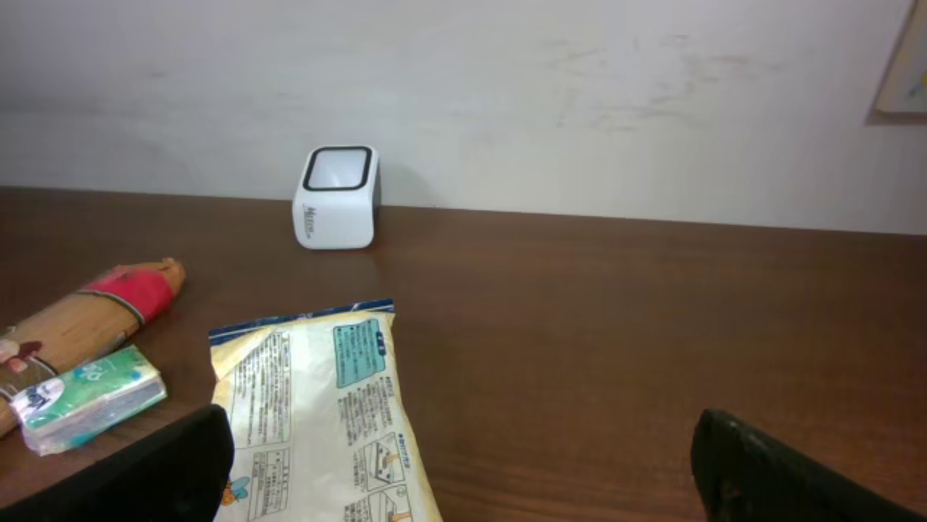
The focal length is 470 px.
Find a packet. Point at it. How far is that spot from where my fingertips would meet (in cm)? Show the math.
Where the fingertips would meet: pixel (458, 432), depth ≈ 9.5 cm
Packet: pixel (65, 408), depth ≈ 29.0 cm
Ahead = object depth − fingertip depth = 29.0 − 9.5 = 19.5 cm
Right of the fingertips ≈ -24.5 cm
Down from the fingertips ≈ 5.8 cm
Total distance = √(ahead² + right² + down²) = √(19.5² + (-24.5)² + 5.8²) = 31.8 cm
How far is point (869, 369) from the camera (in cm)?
35.7
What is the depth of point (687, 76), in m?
0.517
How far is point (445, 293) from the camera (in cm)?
46.0
